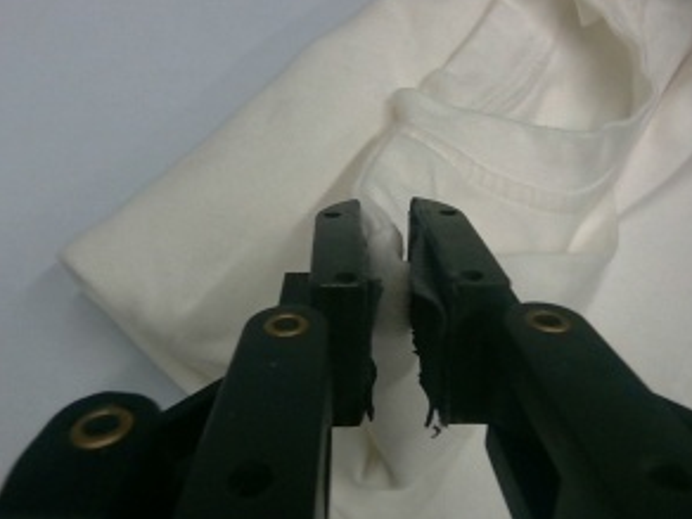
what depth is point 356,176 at ~0.128 m
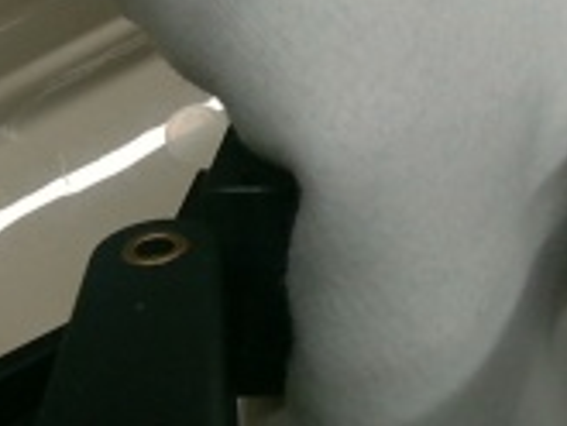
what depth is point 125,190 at ~0.194 m
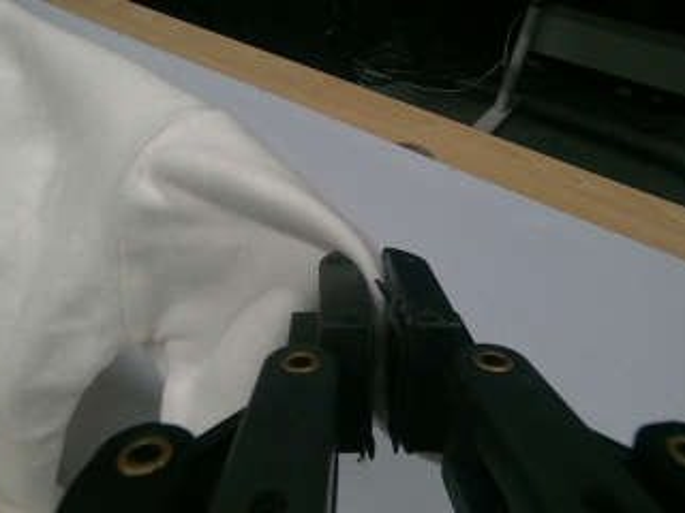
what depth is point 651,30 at ~1.363 m
